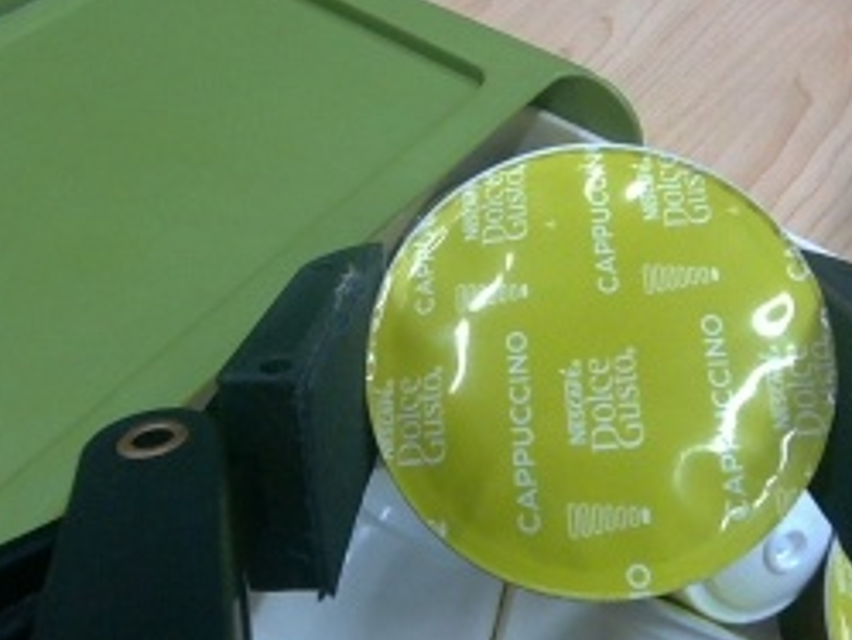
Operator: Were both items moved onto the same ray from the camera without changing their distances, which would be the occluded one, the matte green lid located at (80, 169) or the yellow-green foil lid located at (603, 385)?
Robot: The matte green lid.
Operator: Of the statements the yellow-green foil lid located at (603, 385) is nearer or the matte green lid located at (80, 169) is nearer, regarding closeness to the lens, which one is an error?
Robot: The matte green lid is nearer.
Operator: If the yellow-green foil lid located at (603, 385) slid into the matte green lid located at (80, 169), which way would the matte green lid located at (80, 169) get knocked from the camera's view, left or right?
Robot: Left.
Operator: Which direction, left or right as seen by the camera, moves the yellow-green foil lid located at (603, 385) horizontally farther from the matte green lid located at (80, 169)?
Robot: Right.
